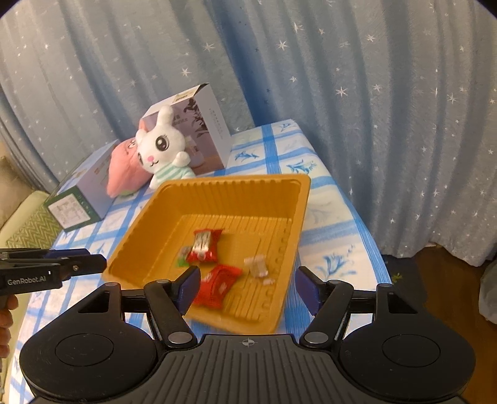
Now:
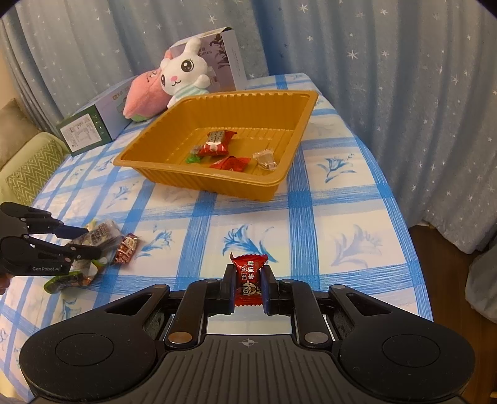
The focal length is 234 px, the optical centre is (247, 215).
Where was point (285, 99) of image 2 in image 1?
[274, 186]
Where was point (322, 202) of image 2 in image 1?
hidden
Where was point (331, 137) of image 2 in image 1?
[328, 224]
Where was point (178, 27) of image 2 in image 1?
[153, 81]
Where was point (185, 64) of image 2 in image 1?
[160, 141]
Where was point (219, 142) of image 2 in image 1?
[206, 248]
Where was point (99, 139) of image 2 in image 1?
[88, 218]
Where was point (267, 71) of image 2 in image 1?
[252, 122]
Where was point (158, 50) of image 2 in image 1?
[136, 109]
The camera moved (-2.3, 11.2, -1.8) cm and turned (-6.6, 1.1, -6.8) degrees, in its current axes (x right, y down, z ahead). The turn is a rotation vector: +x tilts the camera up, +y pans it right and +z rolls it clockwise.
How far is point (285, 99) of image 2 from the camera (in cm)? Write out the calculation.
In image 1: (274, 186)
Lens distortion: too large to triangulate
Depth ~ 33.5 cm
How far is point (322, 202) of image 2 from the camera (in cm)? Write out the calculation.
In image 1: hidden, so can't triangulate
Depth ~ 26.3 cm
